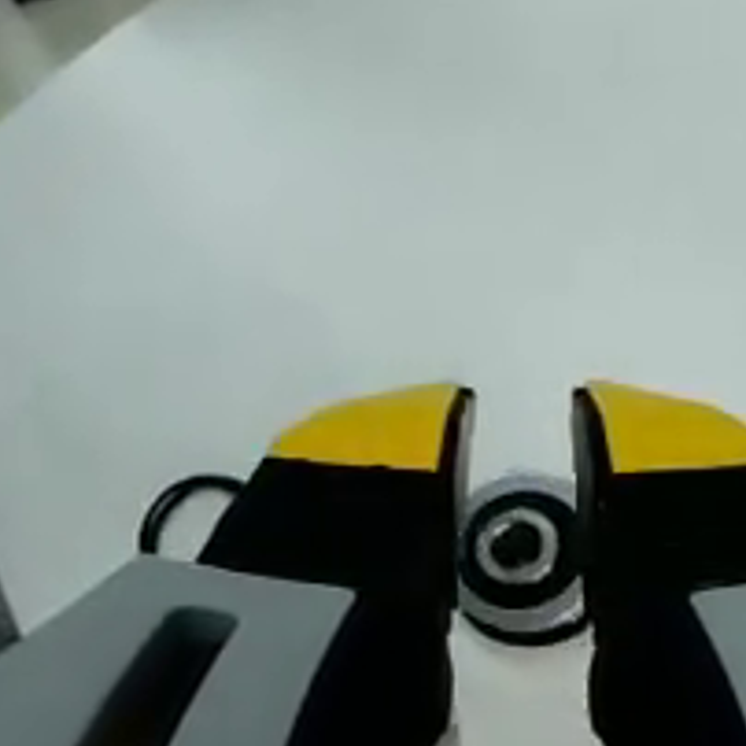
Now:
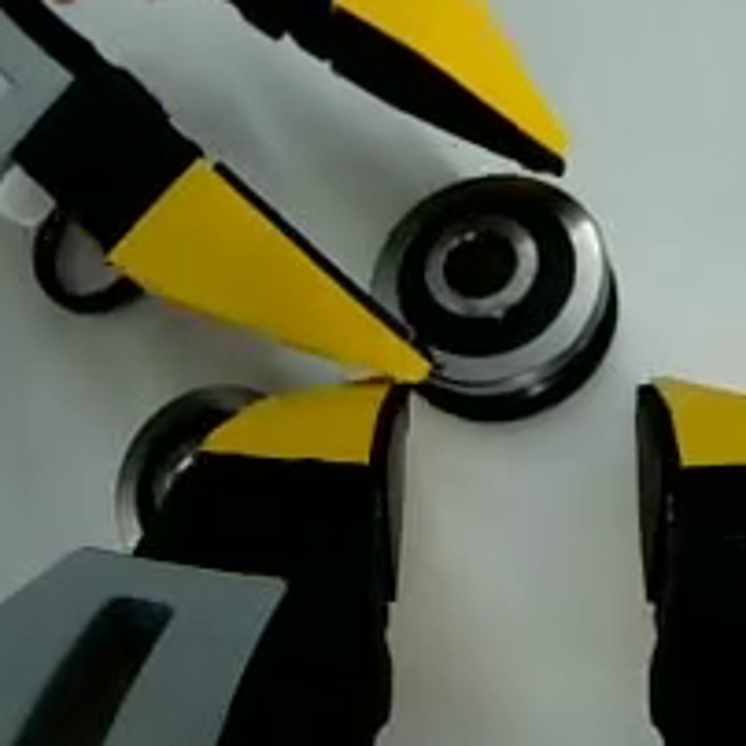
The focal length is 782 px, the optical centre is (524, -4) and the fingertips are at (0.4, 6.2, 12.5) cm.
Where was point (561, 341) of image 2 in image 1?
[563, 591]
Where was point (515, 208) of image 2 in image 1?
[537, 503]
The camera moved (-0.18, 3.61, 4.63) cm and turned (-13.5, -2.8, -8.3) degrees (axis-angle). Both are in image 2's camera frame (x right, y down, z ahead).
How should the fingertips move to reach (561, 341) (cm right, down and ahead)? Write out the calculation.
In image 1: (563, 591)
Lens distortion: too large to triangulate
Depth by eye ≈ 11.5 cm
Right of the camera ≈ 0.6 cm
Down from the camera ≈ 5.4 cm
From the fingertips = (right, down, depth) - fingertips = (0.6, 5.4, 11.5) - (0.4, 6.2, 12.5) = (0.2, -0.8, -1.0) cm
Is that point where the fingertips would close? yes
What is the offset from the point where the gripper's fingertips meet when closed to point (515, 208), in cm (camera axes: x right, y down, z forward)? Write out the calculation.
In image 1: (537, 503)
Lens distortion: too large to triangulate
Depth by eye ≈ 13.3 cm
Right of the camera = (x - centre x) × depth / focal length = (515 - 524) × 13.3 / 782 = -0.2 cm
Down from the camera = (y - centre y) × depth / focal length = (208 - (-4)) × 13.3 / 782 = 3.6 cm
From the fingertips = (right, down, depth) - fingertips = (-0.2, 3.6, 13.3) - (0.4, 6.2, 12.5) = (-0.6, -2.6, 0.8) cm
Is that point where the fingertips would close? no
